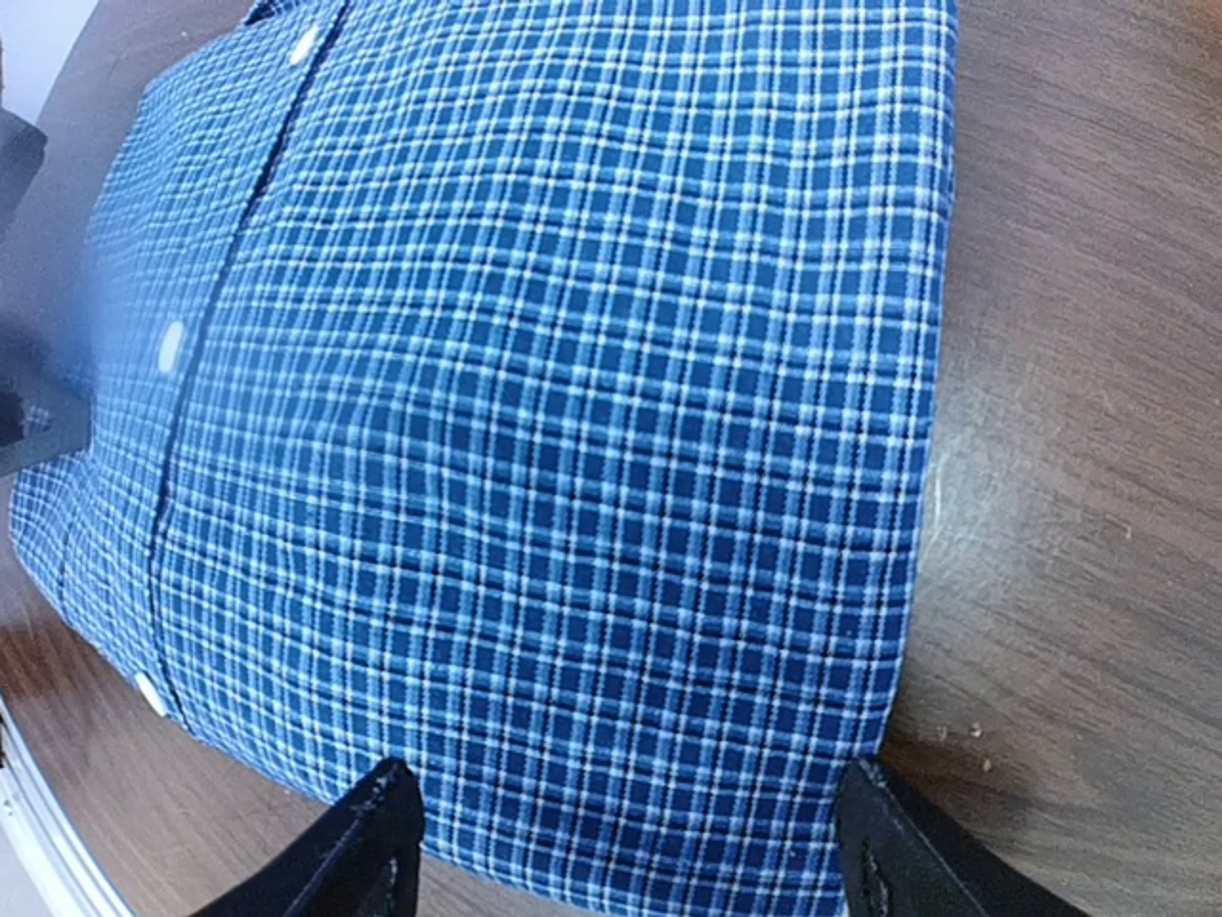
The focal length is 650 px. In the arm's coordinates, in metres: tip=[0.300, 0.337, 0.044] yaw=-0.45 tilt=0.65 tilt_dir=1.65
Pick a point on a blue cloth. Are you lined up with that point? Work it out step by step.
Blue cloth: at (516, 319)
Spot straight below the gripper: (655, 777)
Offset right in the picture ≈ -0.023 m
Offset up in the picture ≈ 0.082 m
Picture right, in the arm's axes = (cos(yaw), sin(yaw)) = (cos(-0.45), sin(-0.45)) = (0.900, -0.435)
Picture up, in the arm's axes = (-sin(yaw), cos(yaw)) = (0.435, 0.900)
Move = offset right * picture right + offset up * picture up = -0.023 * (0.900, -0.435) + 0.082 * (0.435, 0.900) = (0.015, 0.084) m
Goal = tip + move = (0.300, 0.337) + (0.015, 0.084) = (0.315, 0.421) m
Distance to move = sqrt(0.015^2 + 0.084^2) = 0.085 m
Lined up (within 0.02 m)? 0.085 >= 0.02, so no
